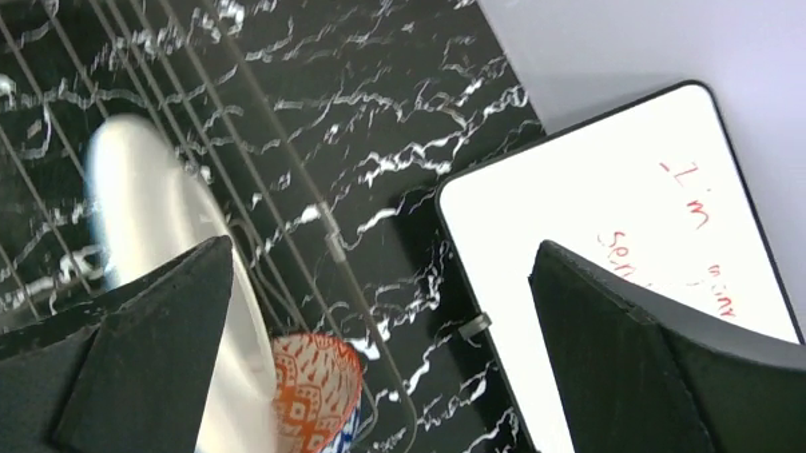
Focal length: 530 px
To centre the rack near (76, 32) in the photo, should the camera be panned left or right?
Left
Drag the rack near (76, 32) horizontally toward the nearest side edge of the frame. Which of its sides is at the back, left or right?
Right
